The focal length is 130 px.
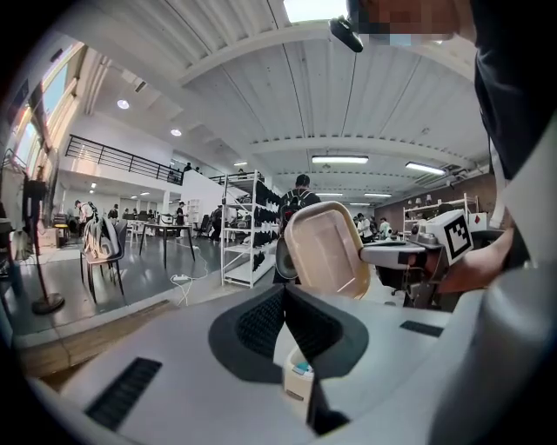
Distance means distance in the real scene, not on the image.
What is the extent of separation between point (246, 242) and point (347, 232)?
2.710m

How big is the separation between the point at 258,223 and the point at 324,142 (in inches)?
80.12

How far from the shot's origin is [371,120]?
162.6 cm

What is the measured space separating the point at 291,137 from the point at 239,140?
108.3 centimetres

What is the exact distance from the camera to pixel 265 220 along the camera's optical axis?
94.01 inches

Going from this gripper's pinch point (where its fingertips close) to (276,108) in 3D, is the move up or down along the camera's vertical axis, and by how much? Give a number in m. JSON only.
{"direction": "up", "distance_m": 1.833}

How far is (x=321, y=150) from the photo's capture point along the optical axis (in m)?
2.844

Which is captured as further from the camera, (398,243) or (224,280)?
(224,280)

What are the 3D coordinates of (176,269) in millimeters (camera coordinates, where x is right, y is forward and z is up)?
(-1797, 1797, -837)

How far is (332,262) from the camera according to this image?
188 millimetres

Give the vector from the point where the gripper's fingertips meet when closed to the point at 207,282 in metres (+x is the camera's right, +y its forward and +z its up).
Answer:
(-1.197, 1.709, -0.928)

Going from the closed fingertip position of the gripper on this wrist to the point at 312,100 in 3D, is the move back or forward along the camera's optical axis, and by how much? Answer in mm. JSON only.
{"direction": "forward", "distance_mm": 1373}

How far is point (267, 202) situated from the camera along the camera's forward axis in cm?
270.5

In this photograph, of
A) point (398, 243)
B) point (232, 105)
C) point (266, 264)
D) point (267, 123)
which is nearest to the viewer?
point (398, 243)

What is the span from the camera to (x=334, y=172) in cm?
399.1

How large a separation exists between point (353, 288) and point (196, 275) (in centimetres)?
226.7

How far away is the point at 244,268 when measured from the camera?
2.576m

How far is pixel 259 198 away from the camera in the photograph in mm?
2272

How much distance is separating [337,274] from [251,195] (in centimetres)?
231.8

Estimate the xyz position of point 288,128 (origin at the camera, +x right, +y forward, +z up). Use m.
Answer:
(0.119, 2.182, 1.755)

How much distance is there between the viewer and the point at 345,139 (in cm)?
220.8

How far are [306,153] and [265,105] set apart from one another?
1660mm

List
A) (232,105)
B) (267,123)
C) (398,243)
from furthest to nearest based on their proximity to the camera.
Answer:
(267,123) → (232,105) → (398,243)

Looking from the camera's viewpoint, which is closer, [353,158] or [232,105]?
[232,105]

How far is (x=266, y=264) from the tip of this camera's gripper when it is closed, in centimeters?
290.7

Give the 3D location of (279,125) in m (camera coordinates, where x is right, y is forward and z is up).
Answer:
(-0.045, 2.118, 1.765)

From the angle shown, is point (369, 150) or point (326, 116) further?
point (369, 150)
